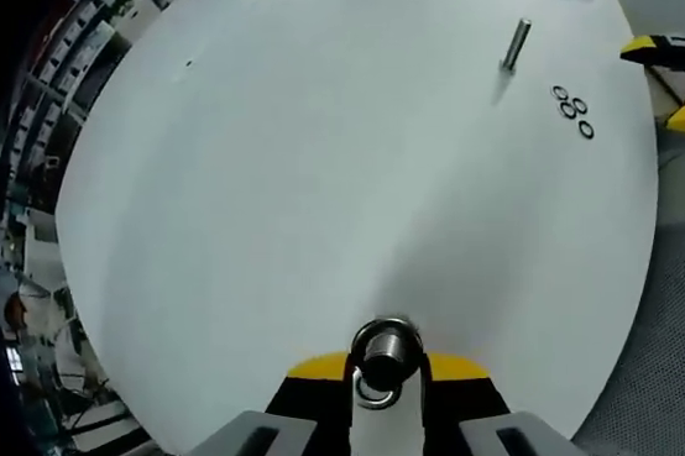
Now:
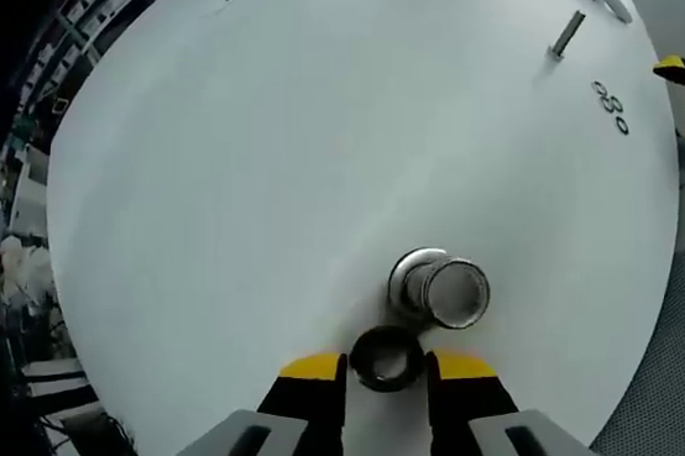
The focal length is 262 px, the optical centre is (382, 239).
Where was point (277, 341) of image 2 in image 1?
hidden
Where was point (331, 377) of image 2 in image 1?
on the gripper
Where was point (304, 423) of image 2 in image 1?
on the gripper
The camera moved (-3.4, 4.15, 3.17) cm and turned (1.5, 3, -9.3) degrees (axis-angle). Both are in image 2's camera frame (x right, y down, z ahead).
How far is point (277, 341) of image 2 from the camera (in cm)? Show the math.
Same point in image 1: hidden, so can't triangulate
Depth: about 13.3 cm
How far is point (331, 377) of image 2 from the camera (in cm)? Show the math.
Same point in image 1: it moves with the camera, so can't triangulate
Depth: about 8.4 cm
